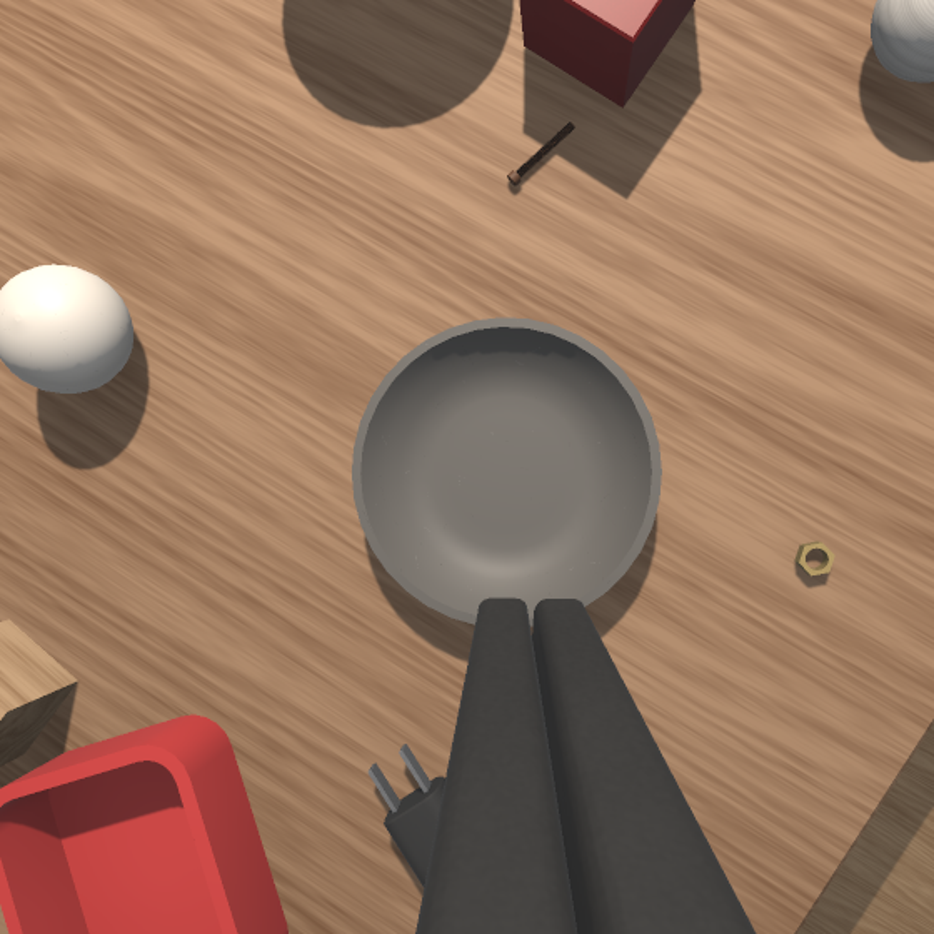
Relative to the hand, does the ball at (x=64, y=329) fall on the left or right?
left
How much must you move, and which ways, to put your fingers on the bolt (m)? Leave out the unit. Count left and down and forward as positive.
[-0.018, -0.060, 0.188]
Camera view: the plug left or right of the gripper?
left
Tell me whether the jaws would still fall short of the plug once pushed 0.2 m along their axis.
Nope.
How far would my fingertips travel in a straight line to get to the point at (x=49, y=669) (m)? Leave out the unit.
0.239
